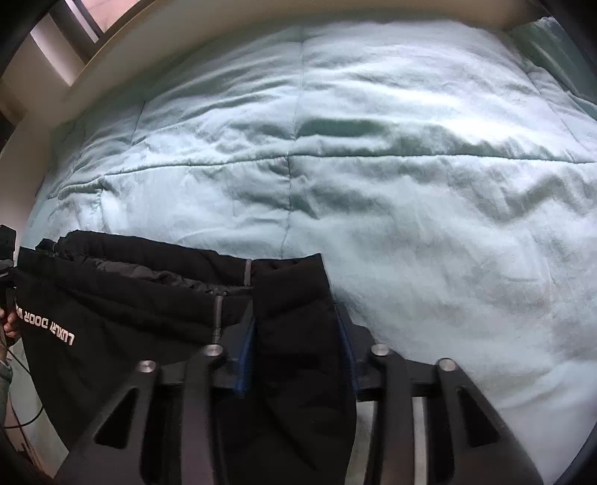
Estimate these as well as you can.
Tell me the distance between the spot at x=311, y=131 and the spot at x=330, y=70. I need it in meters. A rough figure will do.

0.10 meters

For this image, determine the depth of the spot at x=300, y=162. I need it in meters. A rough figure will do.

0.19 meters

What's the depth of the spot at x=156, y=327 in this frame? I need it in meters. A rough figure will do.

0.14 meters

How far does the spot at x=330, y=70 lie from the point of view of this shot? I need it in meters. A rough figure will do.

0.21 meters

